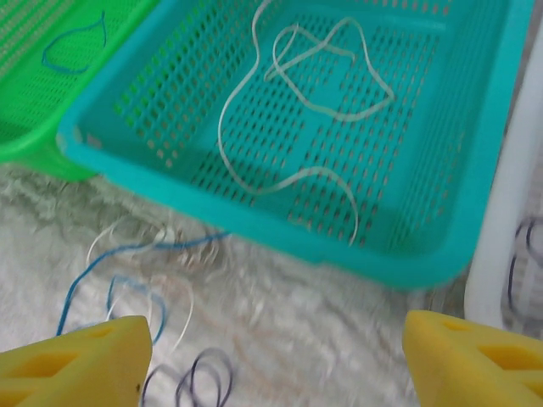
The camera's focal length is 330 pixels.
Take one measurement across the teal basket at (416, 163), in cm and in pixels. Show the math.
True span ~ 26.0 cm
Edge pixels: (108, 63), (498, 152)
Apparent span = sqrt((498 - 108)**2 + (152 - 63)**2) = 400 px
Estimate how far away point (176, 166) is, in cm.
30.9
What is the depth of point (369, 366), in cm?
22.5
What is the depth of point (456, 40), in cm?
32.4
